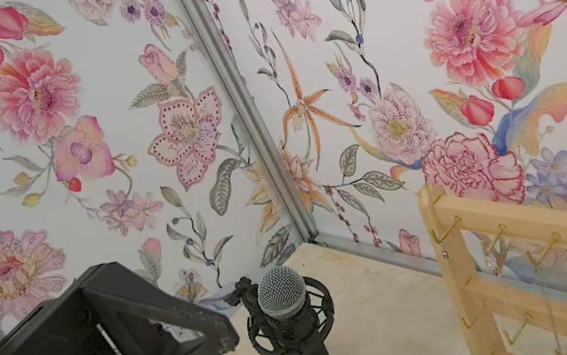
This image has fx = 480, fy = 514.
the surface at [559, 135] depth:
49cm
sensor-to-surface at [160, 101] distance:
86cm
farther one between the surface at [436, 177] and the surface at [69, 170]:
The surface at [69, 170]
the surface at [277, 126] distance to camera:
91cm
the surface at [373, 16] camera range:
60cm
